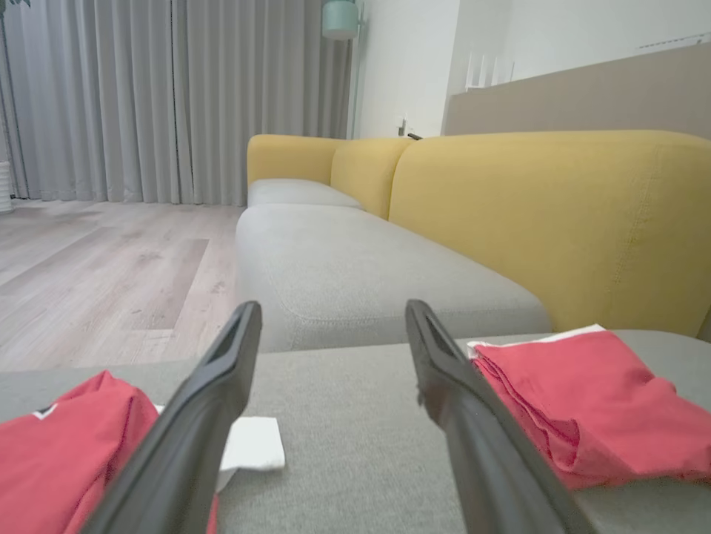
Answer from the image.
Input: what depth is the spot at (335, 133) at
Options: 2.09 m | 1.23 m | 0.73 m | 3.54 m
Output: 3.54 m
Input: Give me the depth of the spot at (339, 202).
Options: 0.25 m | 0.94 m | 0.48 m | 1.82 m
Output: 1.82 m
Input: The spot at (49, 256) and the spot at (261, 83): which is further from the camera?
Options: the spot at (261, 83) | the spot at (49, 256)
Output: the spot at (261, 83)
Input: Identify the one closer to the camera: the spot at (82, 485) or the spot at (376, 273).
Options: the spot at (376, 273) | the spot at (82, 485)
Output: the spot at (82, 485)
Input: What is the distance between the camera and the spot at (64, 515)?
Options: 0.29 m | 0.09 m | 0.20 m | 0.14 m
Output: 0.14 m
